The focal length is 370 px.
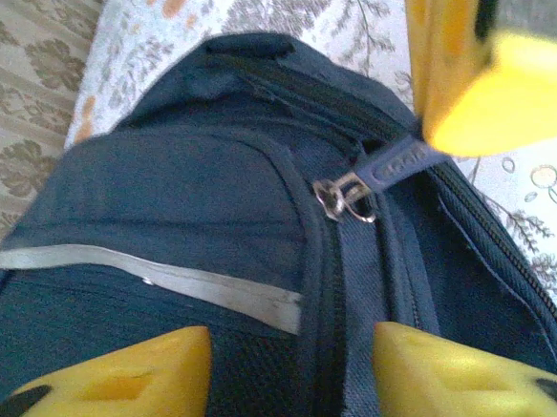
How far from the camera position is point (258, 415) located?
92mm

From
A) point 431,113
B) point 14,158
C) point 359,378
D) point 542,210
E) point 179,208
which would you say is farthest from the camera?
point 14,158

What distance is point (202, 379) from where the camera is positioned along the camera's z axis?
0.290 feet

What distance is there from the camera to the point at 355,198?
99 mm

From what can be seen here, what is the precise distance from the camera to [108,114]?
39.4 centimetres

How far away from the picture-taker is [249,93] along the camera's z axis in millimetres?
161

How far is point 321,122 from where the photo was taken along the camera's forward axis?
0.140 m

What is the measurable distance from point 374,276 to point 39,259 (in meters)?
0.140

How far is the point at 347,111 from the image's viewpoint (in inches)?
5.26

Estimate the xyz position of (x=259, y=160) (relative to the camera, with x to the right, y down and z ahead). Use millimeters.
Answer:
(-6, -14, 112)

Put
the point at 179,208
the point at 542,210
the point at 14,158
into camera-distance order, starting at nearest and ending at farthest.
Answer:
1. the point at 179,208
2. the point at 542,210
3. the point at 14,158

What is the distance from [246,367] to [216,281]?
0.024m

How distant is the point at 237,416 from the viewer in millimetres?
94

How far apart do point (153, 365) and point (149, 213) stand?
2.64 inches

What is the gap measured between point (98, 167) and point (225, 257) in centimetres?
8.1

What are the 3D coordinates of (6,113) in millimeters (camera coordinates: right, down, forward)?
(-310, -109, 423)

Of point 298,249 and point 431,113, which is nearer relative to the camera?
point 431,113

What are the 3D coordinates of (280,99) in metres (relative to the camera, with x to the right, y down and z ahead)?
(0.001, -0.044, 0.149)

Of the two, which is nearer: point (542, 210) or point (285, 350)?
point (285, 350)

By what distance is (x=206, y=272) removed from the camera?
107 mm

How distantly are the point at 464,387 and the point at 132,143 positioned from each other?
0.132 metres

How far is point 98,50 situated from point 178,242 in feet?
1.458

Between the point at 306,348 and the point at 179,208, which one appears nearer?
the point at 306,348
